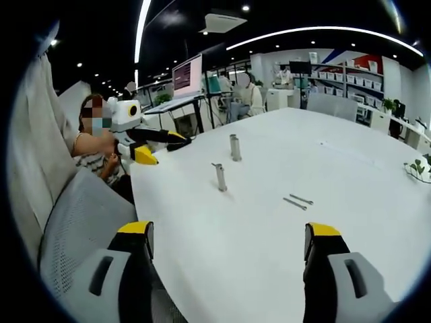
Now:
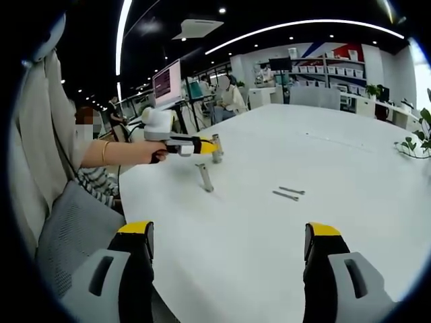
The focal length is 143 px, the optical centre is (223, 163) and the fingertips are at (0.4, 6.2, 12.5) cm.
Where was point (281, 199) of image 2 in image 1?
[290, 207]
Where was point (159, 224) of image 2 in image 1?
[171, 218]
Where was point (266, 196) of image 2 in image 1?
[276, 203]
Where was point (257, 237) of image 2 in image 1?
[264, 241]
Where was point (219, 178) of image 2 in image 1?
[233, 178]
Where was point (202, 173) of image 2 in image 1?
[218, 173]
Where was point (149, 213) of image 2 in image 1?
[162, 206]
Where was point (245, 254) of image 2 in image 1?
[251, 255]
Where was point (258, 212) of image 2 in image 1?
[268, 217]
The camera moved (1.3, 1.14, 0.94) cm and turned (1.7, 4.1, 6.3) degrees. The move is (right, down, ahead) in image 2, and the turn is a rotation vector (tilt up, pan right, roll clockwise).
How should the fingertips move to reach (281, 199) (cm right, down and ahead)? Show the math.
Same point in image 1: (290, 207)
Lens distortion: too large to triangulate
Estimated depth ~ 23.6 cm
Right of the camera ~ 10.4 cm
Down from the camera ~ 6.6 cm
Offset = (right, down, depth) - fingertips = (10.4, 6.6, 23.6) - (0.4, 6.2, 12.5) = (10.0, 0.4, 11.1) cm
Would the fingertips close on that exact spot? no
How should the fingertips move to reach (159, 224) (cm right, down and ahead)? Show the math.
Same point in image 1: (171, 218)
Lens distortion: too large to triangulate
Estimated depth ~ 23.6 cm
Right of the camera ~ -12.4 cm
Down from the camera ~ 11.8 cm
Offset = (right, down, depth) - fingertips = (-12.4, 11.8, 23.6) - (0.4, 6.2, 12.5) = (-12.8, 5.6, 11.1) cm
Would the fingertips close on that exact spot? no
